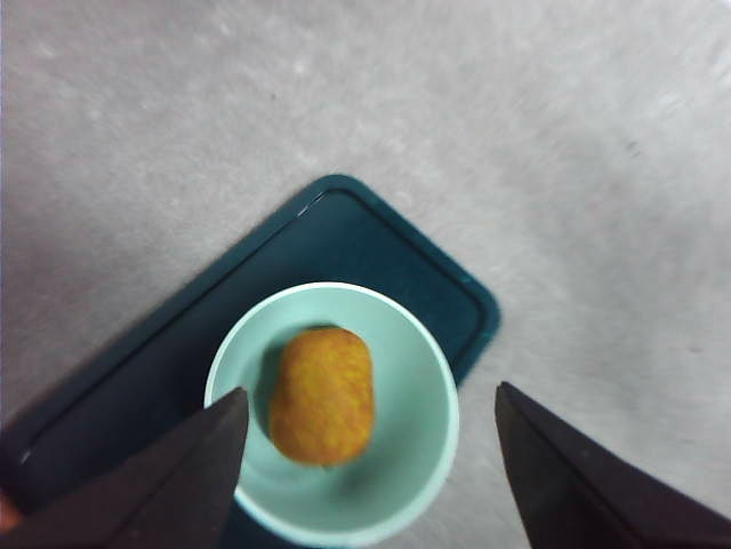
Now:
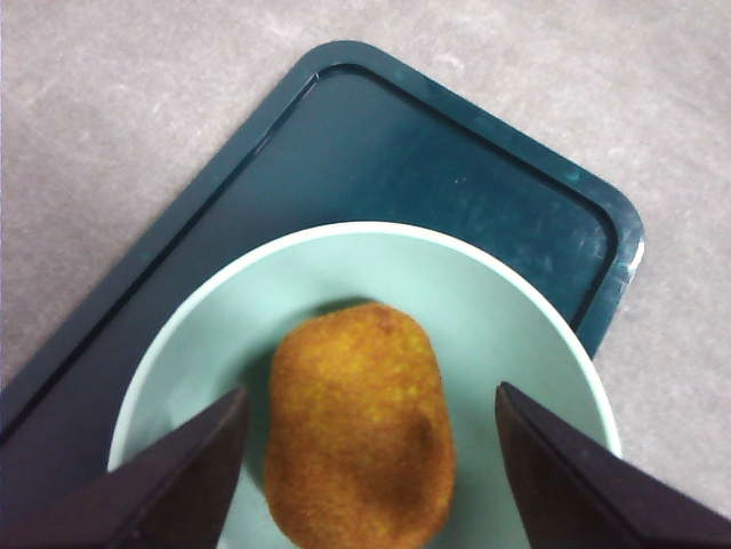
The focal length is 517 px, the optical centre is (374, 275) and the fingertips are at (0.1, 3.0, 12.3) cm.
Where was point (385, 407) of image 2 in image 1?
[343, 379]
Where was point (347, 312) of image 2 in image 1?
[329, 330]
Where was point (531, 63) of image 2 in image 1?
[453, 207]
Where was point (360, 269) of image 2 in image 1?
[335, 308]
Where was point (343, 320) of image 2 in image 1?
[326, 334]
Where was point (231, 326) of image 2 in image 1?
[265, 329]
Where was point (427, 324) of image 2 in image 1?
[369, 342]
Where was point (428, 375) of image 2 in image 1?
[367, 368]
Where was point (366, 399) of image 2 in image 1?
[333, 374]
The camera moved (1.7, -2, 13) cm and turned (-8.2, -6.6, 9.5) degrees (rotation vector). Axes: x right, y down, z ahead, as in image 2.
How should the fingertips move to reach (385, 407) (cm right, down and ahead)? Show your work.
In image 1: (343, 379)
Lens distortion: small
With the camera's turn undone = (343, 379) rotated by (8.2, 6.6, -9.5) degrees = (414, 303)
Disparity in y = 303 - 407 = -104 px
Pixels from centre = 303 - 275 = 28 px
Depth = (focal length * move down - pixels from centre * move ahead) / disparity = (517 * (-2) - 28 * 13) / (-104) = (-1034 - 364) / (-104) = -1398 / (-104) = 13.4 cm
Right of the camera = (x - centre x) * depth / focal length = (385 - 374) * 13.4 / 517 = 0.3 cm
Down from the camera = (y - centre y) * depth / focal length = (407 - 275) * 13.4 / 517 = 3.4 cm
From the fingertips = (right, down, depth) - fingertips = (0.3, 3.4, 13.4) - (0.1, 3.0, 12.3) = (0.2, 0.4, 1.1) cm
Would closing now pinch that exact spot? maybe
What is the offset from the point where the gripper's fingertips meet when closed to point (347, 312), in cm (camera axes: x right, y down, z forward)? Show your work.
In image 1: (329, 330)
Lens distortion: small
With the camera's turn undone = (329, 330) rotated by (8.2, 6.6, -9.5) degrees = (392, 258)
Disparity in y = 258 - 312 = -54 px
Pixels from centre = 258 - 275 = -17 px
Depth = (focal length * move down - pixels from centre * move ahead) / disparity = (517 * (-2) - (-17) * 13) / (-54) = (-1034 - (-221)) / (-54) = -813 / (-54) = 15.1 cm
Right of the camera = (x - centre x) * depth / focal length = (347 - 374) * 15.1 / 517 = -0.8 cm
Down from the camera = (y - centre y) * depth / focal length = (312 - 275) * 15.1 / 517 = 1.1 cm
From the fingertips = (right, down, depth) - fingertips = (-0.8, 1.1, 15.1) - (0.1, 3.0, 12.3) = (-0.9, -1.9, 2.8) cm
Would closing now pinch that exact spot? no
